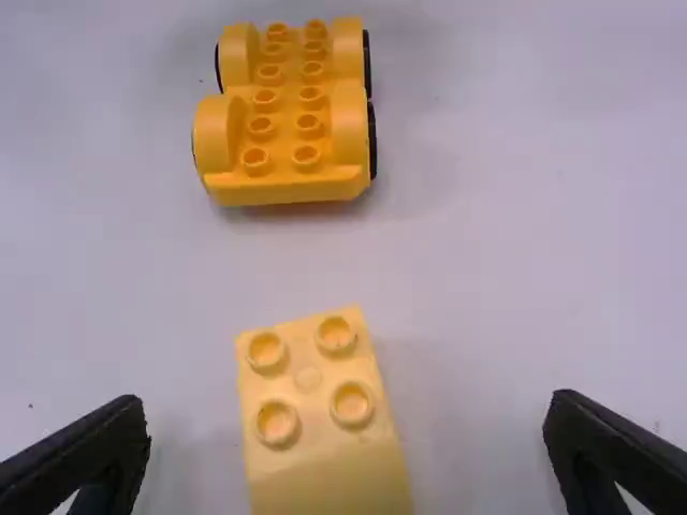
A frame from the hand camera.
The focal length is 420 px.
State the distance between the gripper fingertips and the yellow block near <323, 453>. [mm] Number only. 12
